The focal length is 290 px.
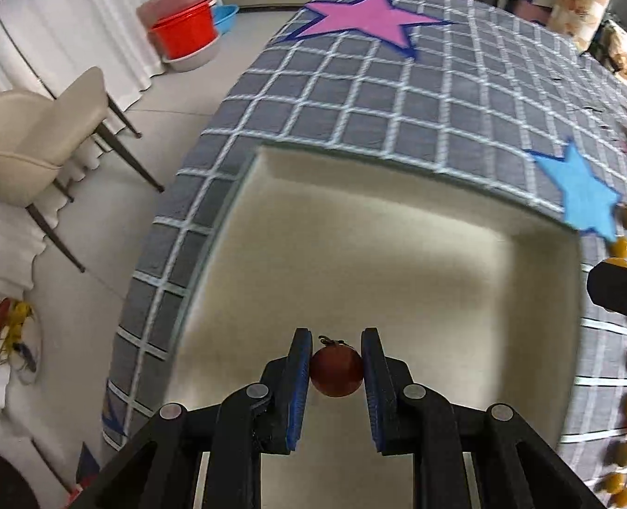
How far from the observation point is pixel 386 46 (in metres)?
0.239

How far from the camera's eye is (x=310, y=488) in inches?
4.67

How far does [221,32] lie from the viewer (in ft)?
3.998

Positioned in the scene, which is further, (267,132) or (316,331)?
(267,132)

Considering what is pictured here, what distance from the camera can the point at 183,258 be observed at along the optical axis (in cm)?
17.5

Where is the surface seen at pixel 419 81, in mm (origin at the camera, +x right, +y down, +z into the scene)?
(93, -161, 215)

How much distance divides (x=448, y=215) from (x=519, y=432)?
5.46 inches

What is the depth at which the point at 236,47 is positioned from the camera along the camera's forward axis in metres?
1.182

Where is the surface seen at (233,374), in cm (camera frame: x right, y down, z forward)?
(-4.6, 6.6, 14.6)

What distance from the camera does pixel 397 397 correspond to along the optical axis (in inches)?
2.94

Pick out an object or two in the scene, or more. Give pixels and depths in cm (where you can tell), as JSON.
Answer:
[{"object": "beige chair", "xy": [23, 149]}, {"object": "red cherry tomato", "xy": [337, 371], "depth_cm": 10.9}, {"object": "beige square tray", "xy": [371, 252], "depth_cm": 16.3}]

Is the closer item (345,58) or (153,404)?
(153,404)

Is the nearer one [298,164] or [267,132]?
[298,164]

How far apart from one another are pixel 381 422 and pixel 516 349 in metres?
0.119

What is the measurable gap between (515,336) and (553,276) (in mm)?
51

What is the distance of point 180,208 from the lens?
0.189m

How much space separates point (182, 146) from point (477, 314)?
3.594 feet

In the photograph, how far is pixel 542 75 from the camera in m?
0.218
